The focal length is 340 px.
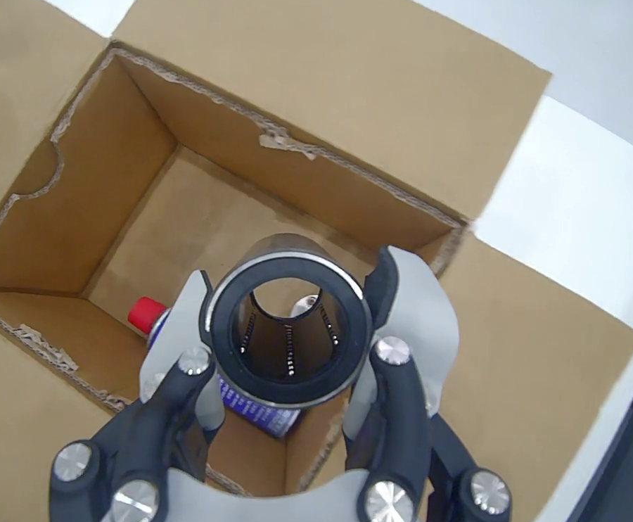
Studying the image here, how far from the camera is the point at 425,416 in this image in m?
0.076

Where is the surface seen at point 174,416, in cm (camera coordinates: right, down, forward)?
(-3.4, 3.8, 7.5)

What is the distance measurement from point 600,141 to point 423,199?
1.141 feet

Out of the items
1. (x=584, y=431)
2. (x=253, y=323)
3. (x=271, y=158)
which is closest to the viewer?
(x=253, y=323)

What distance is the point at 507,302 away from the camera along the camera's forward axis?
22.5 cm

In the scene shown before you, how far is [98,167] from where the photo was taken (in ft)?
0.973

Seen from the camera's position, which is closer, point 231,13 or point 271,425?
point 231,13

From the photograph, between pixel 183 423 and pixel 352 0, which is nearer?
pixel 183 423

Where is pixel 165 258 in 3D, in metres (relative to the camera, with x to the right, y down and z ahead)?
(-0.178, -0.003, 0.374)

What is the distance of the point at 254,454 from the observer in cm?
26.5

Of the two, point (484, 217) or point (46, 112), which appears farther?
point (484, 217)

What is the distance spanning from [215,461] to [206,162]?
0.315 meters

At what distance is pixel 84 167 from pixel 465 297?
32.9 centimetres

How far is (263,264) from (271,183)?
267mm

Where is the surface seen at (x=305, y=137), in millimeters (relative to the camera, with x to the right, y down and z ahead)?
(-9, -87, 240)

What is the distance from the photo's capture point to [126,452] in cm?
6.3

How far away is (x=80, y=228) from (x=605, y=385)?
449mm

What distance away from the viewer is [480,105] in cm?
24.0

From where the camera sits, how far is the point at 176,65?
24.0 cm

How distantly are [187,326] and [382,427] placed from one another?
0.061 meters

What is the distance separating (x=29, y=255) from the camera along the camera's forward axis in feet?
0.888

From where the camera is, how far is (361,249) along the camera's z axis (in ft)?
1.255

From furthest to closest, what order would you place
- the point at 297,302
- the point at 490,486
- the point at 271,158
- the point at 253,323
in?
the point at 297,302, the point at 271,158, the point at 253,323, the point at 490,486
